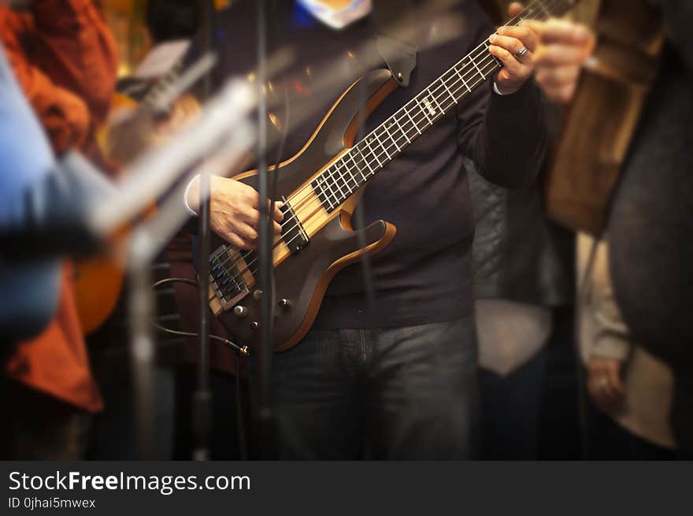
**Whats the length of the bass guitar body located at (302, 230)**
~0.52 metres

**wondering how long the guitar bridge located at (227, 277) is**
~0.11 metres

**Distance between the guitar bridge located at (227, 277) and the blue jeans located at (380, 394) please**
~0.33 metres

